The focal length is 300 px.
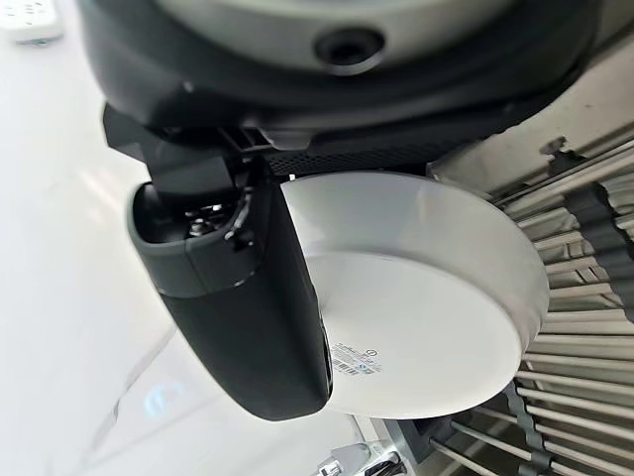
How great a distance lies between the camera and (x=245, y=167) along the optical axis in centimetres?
6.1

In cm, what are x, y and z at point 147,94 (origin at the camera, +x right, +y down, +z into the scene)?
(-2.6, -2.4, 4.6)

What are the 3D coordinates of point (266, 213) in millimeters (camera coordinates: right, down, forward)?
(-10, -7, 60)

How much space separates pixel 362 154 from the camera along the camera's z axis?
0.095m

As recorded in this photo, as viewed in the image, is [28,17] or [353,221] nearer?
[353,221]

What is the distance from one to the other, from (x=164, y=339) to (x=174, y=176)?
16.17 inches

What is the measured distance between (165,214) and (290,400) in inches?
2.33

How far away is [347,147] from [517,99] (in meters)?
0.029

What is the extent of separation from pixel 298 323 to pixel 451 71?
2.26 inches

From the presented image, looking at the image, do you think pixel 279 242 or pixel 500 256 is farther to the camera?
pixel 500 256

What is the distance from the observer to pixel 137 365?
0.389 meters

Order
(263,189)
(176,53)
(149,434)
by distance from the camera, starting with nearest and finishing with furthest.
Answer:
(176,53) → (263,189) → (149,434)

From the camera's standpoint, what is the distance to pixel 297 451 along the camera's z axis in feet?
1.394

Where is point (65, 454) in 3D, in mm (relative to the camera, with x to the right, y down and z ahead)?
(-299, 243, 350)

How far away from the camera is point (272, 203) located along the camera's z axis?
0.062 m

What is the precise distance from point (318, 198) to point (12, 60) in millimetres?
576

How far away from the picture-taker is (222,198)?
0.197 ft

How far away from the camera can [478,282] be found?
0.373 feet

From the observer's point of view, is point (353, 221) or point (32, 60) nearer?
point (353, 221)

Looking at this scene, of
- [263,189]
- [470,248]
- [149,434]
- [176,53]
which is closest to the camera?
[176,53]

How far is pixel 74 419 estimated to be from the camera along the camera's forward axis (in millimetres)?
359

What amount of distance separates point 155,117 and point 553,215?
16.9cm

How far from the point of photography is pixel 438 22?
0.125 ft
